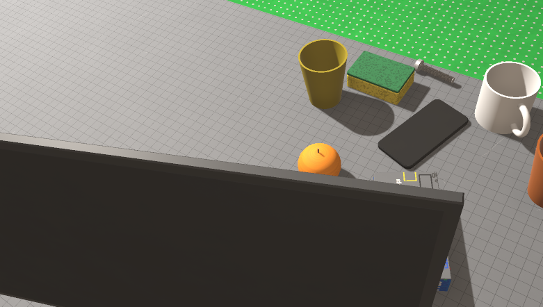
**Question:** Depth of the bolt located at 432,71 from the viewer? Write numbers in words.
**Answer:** Ninety-five centimetres.

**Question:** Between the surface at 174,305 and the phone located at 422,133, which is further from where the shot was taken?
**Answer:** The phone located at 422,133.

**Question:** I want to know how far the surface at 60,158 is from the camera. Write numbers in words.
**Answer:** Thirty-five centimetres.

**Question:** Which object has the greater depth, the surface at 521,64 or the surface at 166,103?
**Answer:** The surface at 166,103.

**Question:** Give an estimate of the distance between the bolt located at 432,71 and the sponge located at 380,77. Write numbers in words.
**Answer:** Ten centimetres.

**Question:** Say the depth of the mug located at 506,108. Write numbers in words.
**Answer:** Eighty-two centimetres.

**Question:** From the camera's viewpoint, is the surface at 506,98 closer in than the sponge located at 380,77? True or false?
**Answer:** True.

